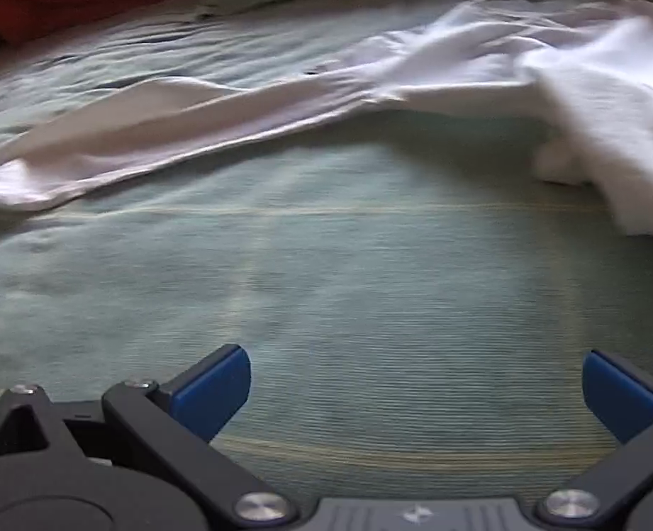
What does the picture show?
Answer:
A gripper with blue pads is held over a green cloth with pale yellowish lines, with a crumpled white fabric item lying across it.
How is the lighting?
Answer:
The light is soft and uneven, brighter toward the upper right and dimmer in the shadows beneath the fabric.
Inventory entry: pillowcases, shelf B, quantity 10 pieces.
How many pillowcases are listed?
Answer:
The entry lists 10 pieces.
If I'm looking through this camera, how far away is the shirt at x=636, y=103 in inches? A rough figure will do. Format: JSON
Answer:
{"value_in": 9}
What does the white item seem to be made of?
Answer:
It seems to be made of soft fabric.
